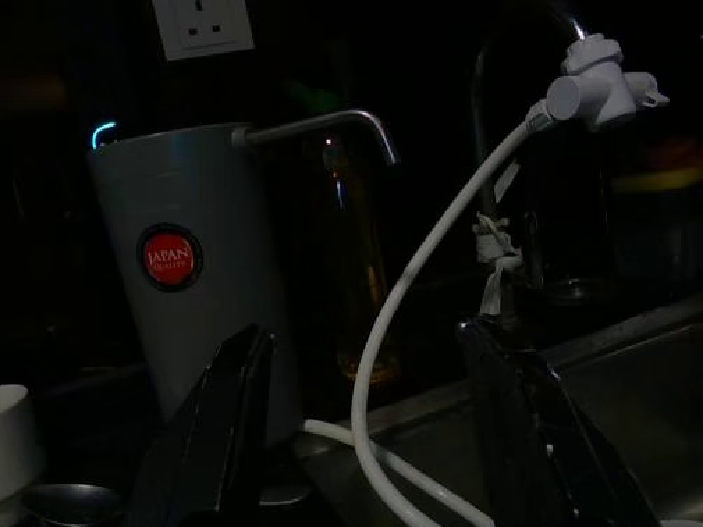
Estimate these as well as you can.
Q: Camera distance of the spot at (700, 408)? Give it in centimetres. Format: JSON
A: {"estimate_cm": 56.0}
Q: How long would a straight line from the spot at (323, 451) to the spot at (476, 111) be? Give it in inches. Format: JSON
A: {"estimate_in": 13.1}
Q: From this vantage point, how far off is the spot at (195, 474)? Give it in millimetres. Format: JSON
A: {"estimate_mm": 68}
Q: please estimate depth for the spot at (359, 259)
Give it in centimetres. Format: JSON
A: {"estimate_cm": 48.0}
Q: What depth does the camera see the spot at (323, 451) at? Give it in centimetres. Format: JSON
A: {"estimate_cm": 43.3}
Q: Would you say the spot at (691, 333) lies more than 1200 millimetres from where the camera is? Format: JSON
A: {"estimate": false}
